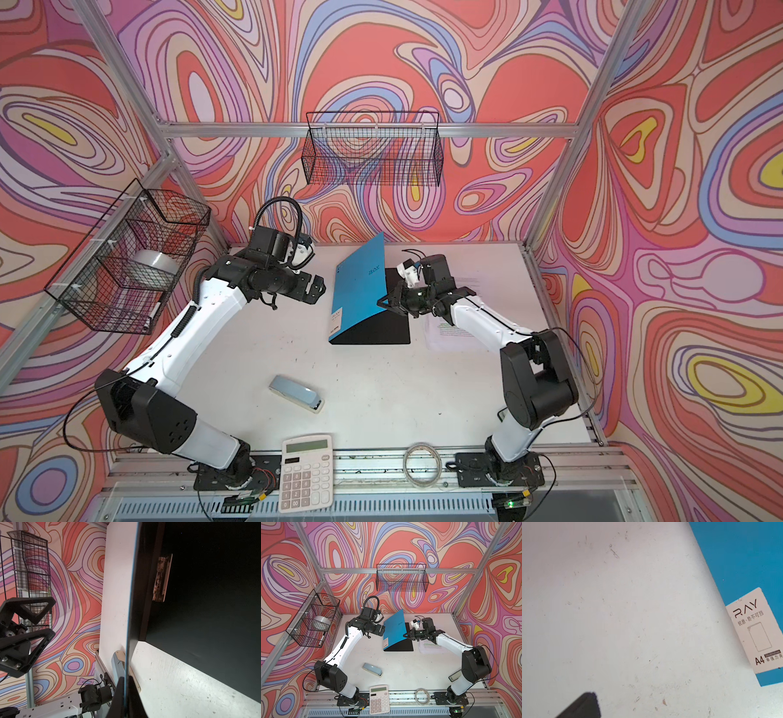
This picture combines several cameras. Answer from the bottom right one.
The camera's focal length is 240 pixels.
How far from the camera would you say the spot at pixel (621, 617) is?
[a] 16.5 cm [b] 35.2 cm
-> [b]
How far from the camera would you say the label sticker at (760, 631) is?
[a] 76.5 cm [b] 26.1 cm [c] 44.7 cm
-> [b]
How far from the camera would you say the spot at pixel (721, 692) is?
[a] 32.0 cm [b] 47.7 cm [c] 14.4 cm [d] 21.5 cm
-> [a]
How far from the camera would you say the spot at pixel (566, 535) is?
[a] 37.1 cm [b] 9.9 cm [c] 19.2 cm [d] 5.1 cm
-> [a]
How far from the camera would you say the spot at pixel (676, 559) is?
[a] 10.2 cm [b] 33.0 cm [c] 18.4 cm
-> [b]
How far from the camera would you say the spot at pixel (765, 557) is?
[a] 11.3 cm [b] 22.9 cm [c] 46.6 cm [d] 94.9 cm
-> [b]
